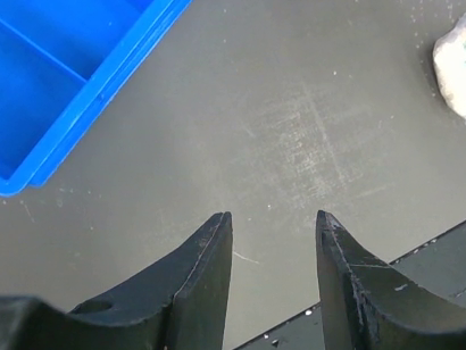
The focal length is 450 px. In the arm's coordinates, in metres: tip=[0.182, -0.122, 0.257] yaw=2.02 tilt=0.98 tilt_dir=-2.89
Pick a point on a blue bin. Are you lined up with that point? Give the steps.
Blue bin: pixel (9, 86)
Going straight down, the gripper lands at: (195, 211)
Error right in the picture ≈ -0.147 m
Error up in the picture ≈ 0.099 m
Picture right, in the arm's axes = (cos(yaw), sin(yaw)) = (cos(2.02), sin(2.02)) = (-0.434, 0.901)
Picture up, in the arm's axes = (-sin(yaw), cos(yaw)) = (-0.901, -0.434)
Move = error right * picture right + error up * picture up = -0.147 * (-0.434, 0.901) + 0.099 * (-0.901, -0.434) = (-0.025, -0.175) m
New position = tip + move = (0.182, -0.122) + (-0.025, -0.175) = (0.157, -0.297) m
Length of the move = sqrt((-0.025)^2 + (-0.175)^2) = 0.177 m
Lined up (within 0.02 m)? 0.177 >= 0.02, so no
